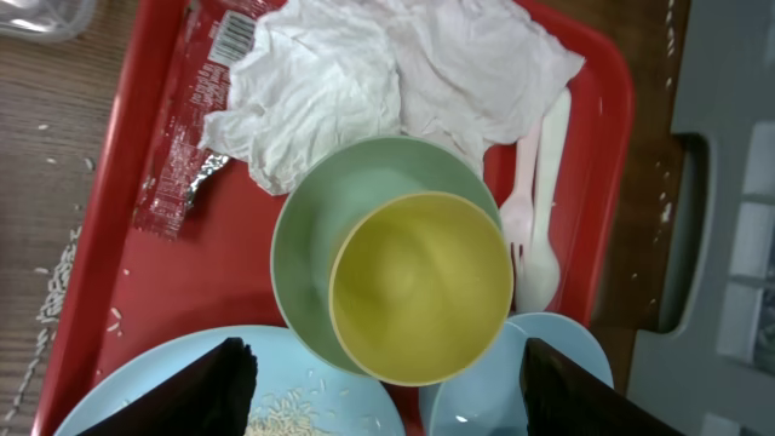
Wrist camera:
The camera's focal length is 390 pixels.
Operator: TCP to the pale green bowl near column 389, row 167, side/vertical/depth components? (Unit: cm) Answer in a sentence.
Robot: The TCP reaches the pale green bowl near column 389, row 167 after a tool-frame translation of 0.1 cm to the right, 0.1 cm up and 14.0 cm forward.
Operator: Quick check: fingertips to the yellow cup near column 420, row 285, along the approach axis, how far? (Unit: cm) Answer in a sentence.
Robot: Looking down the gripper's axis, the fingertips are behind the yellow cup near column 420, row 285 by 11.7 cm.
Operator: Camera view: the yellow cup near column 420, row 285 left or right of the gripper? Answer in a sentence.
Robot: From the hand's current position, the yellow cup near column 420, row 285 is to the right.
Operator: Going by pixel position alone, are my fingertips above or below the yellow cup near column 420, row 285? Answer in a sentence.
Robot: In the photo, the fingertips are below the yellow cup near column 420, row 285.
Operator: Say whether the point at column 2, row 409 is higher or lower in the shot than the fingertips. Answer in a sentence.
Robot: In the shot, the point at column 2, row 409 appears lower than the fingertips.
